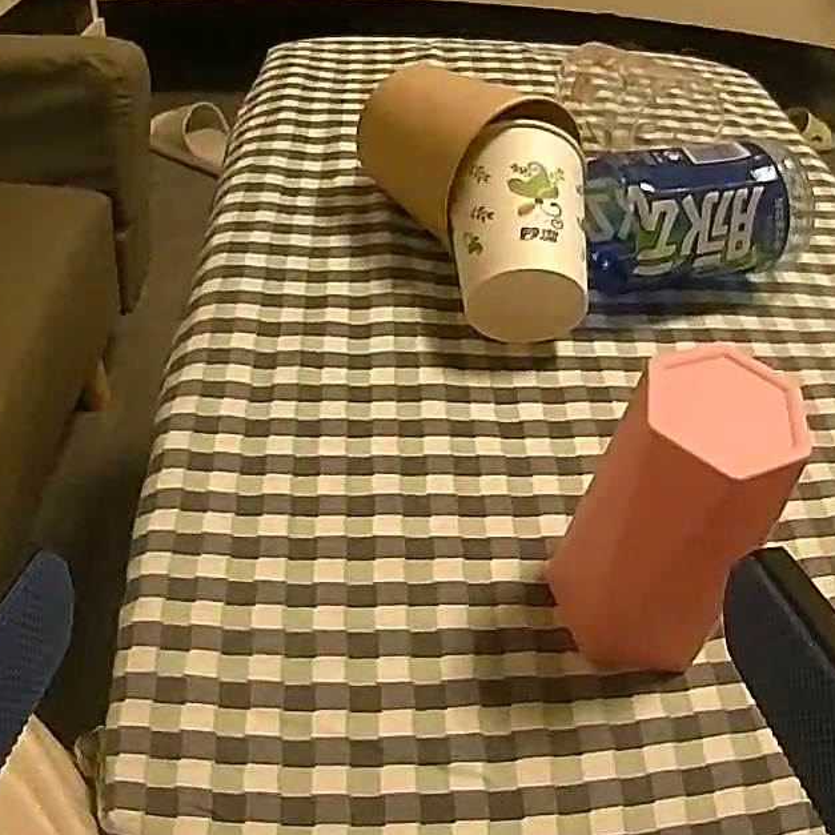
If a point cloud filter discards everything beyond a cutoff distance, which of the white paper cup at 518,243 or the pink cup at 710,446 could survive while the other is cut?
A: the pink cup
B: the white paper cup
A

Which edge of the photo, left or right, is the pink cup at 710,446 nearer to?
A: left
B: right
B

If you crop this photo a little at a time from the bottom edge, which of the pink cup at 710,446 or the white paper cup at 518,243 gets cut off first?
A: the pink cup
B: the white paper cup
A

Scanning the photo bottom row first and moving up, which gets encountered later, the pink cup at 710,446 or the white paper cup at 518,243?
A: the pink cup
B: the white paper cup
B

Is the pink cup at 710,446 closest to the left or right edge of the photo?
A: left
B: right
B

